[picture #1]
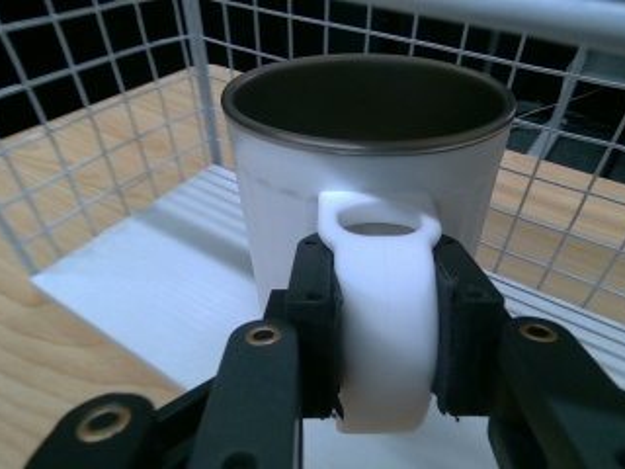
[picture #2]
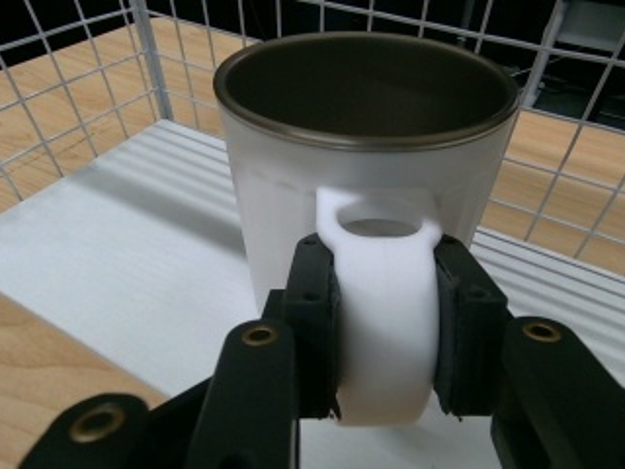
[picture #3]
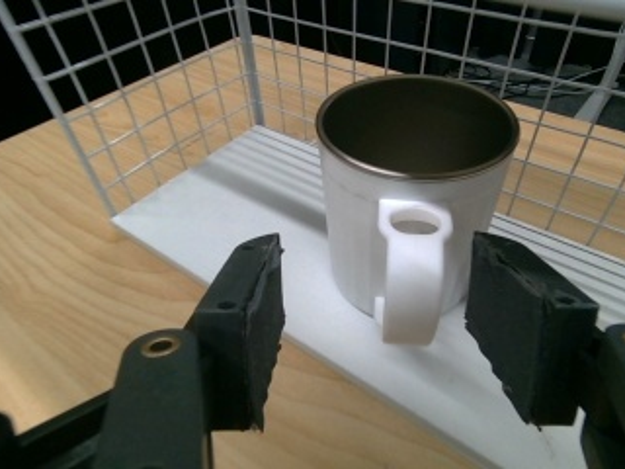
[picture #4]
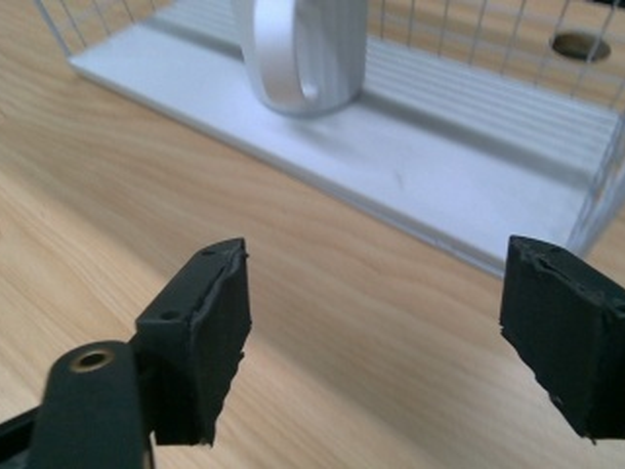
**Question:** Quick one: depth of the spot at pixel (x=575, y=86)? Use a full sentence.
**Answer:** In camera coordinates, the spot at pixel (x=575, y=86) has a depth of 30.8 centimetres.

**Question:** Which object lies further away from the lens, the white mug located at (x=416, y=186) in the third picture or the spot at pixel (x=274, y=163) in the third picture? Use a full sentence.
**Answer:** As for the white mug located at (x=416, y=186) in the third picture and the spot at pixel (x=274, y=163) in the third picture, the farther away is the spot at pixel (x=274, y=163) in the third picture.

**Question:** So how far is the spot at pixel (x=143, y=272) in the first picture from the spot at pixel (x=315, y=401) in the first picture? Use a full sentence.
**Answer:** In the real scene, the spot at pixel (x=143, y=272) in the first picture and the spot at pixel (x=315, y=401) in the first picture are separated by 20.9 centimetres, point to point.

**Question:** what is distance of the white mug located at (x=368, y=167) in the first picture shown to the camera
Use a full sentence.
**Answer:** In camera coordinates, the white mug located at (x=368, y=167) in the first picture shown has a depth of 8.5 centimetres.

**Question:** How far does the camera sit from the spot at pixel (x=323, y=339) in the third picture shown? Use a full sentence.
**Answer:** The spot at pixel (x=323, y=339) in the third picture shown has a depth from the camera of 22.5 centimetres.

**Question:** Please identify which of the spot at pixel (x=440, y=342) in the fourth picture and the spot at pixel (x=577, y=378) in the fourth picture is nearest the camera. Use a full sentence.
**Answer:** From the camera's viewpoint, the closer of the spot at pixel (x=440, y=342) in the fourth picture and the spot at pixel (x=577, y=378) in the fourth picture is the spot at pixel (x=577, y=378) in the fourth picture.

